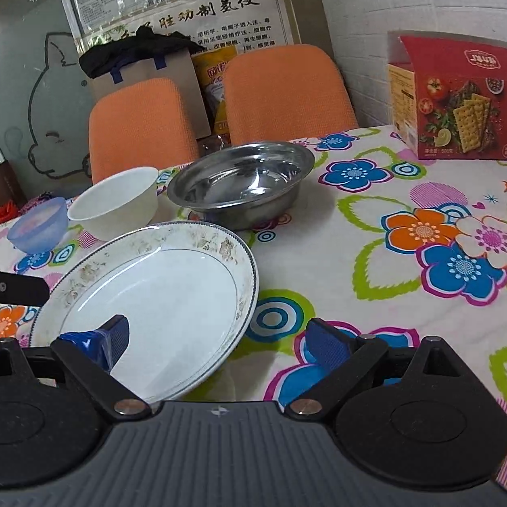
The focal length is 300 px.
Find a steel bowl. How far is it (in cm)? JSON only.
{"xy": [241, 187], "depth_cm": 32.1}
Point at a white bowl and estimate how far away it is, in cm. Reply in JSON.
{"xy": [130, 205], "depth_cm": 29.4}
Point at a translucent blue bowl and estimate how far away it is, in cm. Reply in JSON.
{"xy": [40, 229], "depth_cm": 33.5}
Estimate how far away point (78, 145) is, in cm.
142.7
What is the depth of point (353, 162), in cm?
34.1
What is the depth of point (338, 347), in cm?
10.2
